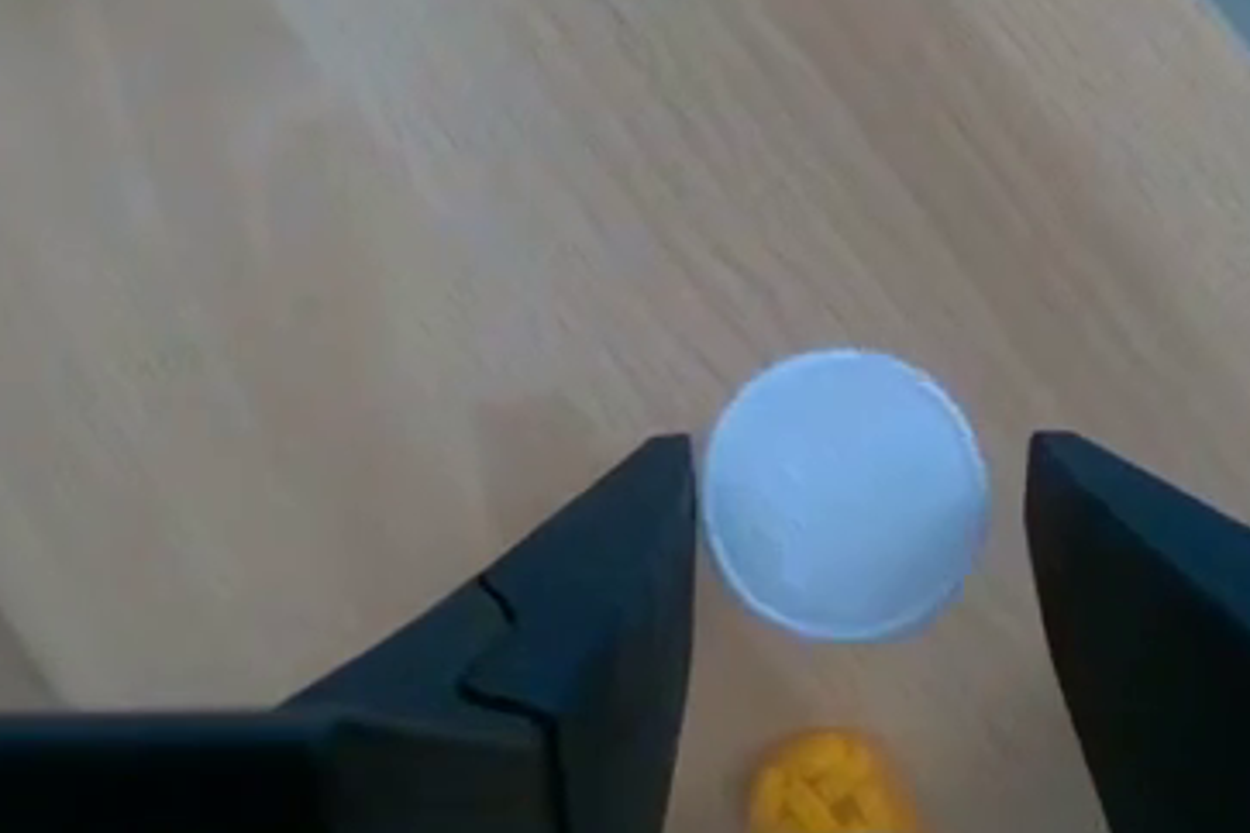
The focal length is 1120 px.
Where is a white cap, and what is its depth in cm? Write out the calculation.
Pixel: (845, 473)
Edge pixels: (843, 352), (843, 638)
Size in the image = 638 - 352 = 286 px
Real size ≈ 2.5 cm
Depth = focal length × real size / size in the image = 1120 × 2.5 / 286 = 9.8 cm
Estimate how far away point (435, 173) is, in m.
0.17
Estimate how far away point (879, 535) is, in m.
0.10
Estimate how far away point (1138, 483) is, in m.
0.09
